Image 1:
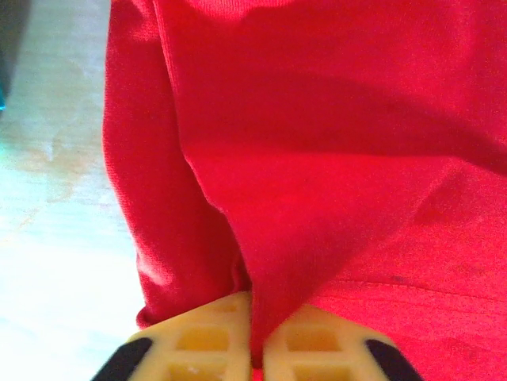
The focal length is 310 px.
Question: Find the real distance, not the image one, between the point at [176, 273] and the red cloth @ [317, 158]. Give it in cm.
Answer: About 5.6 centimeters apart.

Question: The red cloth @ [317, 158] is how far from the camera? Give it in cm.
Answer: I'd say 9.4 centimeters.

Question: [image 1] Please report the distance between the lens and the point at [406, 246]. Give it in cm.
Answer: That's 9.9 centimeters.

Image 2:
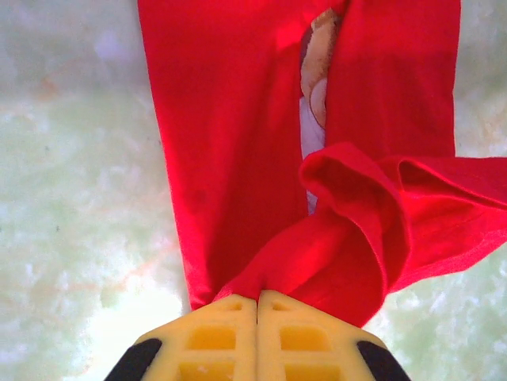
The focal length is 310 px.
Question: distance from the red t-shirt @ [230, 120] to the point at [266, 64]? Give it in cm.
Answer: Close to 4.4 centimeters.

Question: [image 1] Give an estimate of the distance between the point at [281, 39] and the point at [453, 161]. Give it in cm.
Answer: Just about 6.3 centimeters.

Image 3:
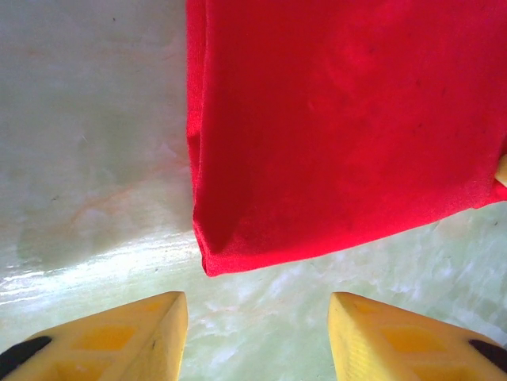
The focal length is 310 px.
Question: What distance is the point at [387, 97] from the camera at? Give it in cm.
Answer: Roughly 13.9 centimeters.

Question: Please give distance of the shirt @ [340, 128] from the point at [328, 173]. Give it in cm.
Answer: Somewhere around 2.0 centimeters.

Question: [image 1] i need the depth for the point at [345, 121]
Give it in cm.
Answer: It's roughly 9.3 centimeters from the lens.

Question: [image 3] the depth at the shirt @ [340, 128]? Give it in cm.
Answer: The shirt @ [340, 128] sits about 13.2 centimeters away.

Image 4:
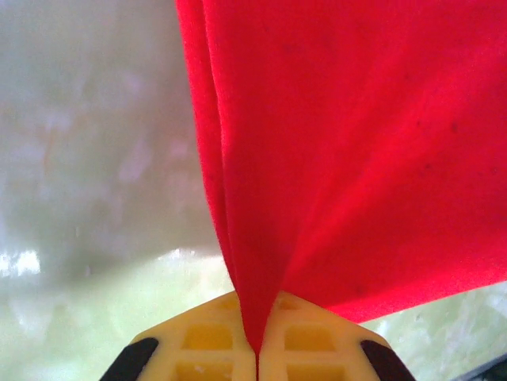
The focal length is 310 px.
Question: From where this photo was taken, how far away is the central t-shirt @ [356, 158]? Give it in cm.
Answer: 11.4 centimeters.

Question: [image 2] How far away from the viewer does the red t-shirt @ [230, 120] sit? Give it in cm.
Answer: Approximately 20.0 centimeters.

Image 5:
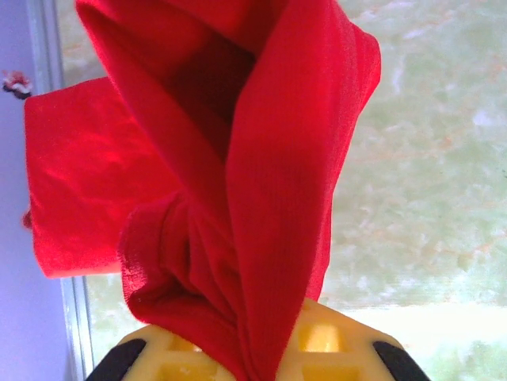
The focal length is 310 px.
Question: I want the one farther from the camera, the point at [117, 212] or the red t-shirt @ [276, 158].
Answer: The point at [117, 212], I'd say.

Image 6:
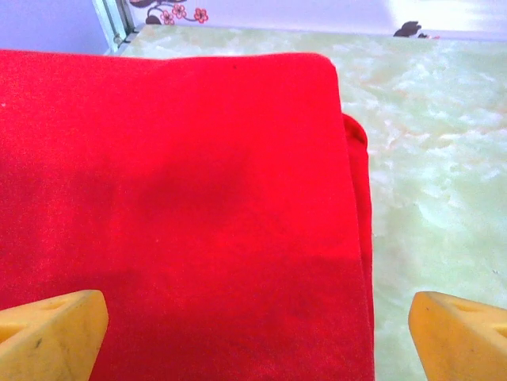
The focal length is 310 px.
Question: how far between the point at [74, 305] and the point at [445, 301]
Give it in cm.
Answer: Straight line: 9.6 centimeters.

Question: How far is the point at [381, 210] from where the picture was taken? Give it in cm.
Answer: Around 21.6 centimeters.

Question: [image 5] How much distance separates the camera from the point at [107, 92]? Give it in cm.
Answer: Close to 31.6 centimeters.

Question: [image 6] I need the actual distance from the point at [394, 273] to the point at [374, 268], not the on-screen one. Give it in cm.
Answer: About 1.2 centimeters, straight-line.

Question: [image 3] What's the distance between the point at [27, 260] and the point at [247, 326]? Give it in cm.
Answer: That's roughly 9.8 centimeters.

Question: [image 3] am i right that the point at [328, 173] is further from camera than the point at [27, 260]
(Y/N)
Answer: Y

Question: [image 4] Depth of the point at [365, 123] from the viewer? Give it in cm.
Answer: The depth is 11.2 centimeters.

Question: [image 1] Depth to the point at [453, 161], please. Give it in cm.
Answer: Around 9.3 centimeters.

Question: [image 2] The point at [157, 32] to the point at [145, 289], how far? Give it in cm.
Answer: That's roughly 16.3 centimeters.

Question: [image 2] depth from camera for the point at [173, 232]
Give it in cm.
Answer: The point at [173, 232] sits about 20.8 centimeters away.

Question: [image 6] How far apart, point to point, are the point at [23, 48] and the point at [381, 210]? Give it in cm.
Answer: ~37.6 centimeters

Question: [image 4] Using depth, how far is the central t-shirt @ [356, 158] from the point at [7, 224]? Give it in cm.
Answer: approx 11.3 centimeters

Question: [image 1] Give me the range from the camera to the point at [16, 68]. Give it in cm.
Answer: That's 9.3 centimeters.

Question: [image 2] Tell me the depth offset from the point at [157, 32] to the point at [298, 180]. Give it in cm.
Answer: Around 3.7 centimeters deeper.

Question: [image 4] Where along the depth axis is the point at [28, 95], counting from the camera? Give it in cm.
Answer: Roughly 8.2 centimeters.

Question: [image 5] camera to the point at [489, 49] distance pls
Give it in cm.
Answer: Close to 32.5 centimeters.

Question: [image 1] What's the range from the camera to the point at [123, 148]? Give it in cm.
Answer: 9.3 centimeters from the camera.

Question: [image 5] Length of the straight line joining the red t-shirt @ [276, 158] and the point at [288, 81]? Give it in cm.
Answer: They're about 1.9 centimeters apart.

